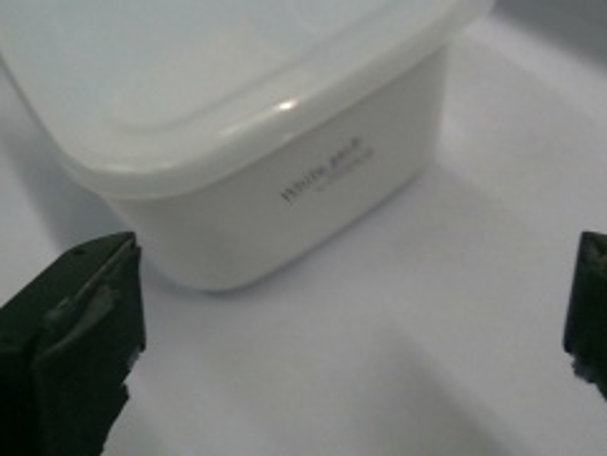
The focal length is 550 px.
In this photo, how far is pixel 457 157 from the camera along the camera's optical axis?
0.620ft

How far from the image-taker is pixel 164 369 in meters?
0.161

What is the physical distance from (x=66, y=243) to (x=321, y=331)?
0.321 ft

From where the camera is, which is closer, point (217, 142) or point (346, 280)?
point (217, 142)

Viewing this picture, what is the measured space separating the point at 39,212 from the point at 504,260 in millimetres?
165

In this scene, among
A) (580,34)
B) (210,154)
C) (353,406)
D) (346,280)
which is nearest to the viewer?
(210,154)

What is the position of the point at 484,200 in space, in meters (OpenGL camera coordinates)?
(0.059, 0.009, -0.177)

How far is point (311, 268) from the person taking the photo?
0.173 m

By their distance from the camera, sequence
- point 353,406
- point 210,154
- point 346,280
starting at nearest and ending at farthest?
point 210,154 → point 353,406 → point 346,280

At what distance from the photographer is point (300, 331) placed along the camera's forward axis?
0.530 feet

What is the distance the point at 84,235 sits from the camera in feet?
0.638

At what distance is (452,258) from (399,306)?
2.3 centimetres

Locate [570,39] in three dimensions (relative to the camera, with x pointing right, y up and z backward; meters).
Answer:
(0.105, 0.074, -0.213)

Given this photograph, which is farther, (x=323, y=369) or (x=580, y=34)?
(x=580, y=34)

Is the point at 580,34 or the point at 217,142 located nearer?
the point at 217,142

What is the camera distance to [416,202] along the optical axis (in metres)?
0.181

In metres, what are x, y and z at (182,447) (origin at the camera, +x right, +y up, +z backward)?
(-0.033, -0.059, -0.148)

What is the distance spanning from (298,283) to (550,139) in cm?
10.0

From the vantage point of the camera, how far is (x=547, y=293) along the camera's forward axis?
0.511 feet

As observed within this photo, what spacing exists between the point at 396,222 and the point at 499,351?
5.1 centimetres

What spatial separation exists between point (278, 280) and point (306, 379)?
0.033 m

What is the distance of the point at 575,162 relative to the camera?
0.180 metres

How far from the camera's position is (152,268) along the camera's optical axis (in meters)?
0.182
